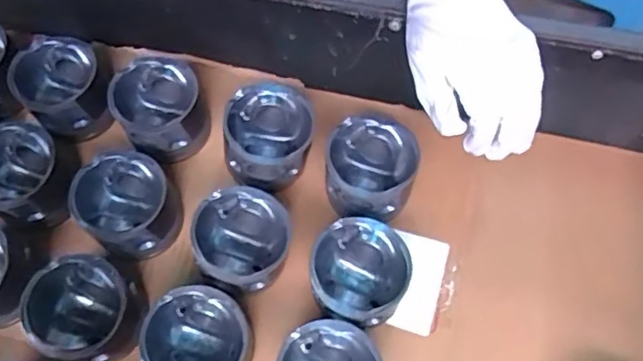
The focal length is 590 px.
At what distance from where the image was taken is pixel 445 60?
1.519ft

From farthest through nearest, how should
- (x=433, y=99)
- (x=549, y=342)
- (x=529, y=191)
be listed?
(x=529, y=191) > (x=549, y=342) > (x=433, y=99)

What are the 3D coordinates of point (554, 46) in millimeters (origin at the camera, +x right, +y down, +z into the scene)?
(199, -115, 510)

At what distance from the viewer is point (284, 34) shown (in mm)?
575

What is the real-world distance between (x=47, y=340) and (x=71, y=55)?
27.6 cm

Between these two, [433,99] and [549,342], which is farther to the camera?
[549,342]

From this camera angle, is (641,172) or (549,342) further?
(641,172)

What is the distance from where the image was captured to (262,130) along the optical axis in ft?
1.924

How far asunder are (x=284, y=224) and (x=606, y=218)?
0.323 meters

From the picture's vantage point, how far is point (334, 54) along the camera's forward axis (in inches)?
23.35

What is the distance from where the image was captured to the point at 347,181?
20.94 inches

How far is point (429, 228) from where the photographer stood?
62.0cm

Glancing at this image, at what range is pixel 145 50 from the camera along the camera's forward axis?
2.163ft

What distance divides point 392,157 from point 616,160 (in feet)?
0.797

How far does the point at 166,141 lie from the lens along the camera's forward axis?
22.37 inches

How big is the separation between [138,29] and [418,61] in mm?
408

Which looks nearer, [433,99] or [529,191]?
[433,99]

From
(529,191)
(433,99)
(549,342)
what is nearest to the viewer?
(433,99)

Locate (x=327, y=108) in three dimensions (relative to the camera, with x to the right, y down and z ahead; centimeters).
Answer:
(0.7, -8.2, 67.3)

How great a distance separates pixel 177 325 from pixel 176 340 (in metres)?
0.012

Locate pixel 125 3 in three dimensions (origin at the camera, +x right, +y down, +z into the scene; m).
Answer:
(-0.241, -0.217, 0.718)

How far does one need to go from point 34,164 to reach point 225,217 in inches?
7.65

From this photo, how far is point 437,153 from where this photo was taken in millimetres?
642
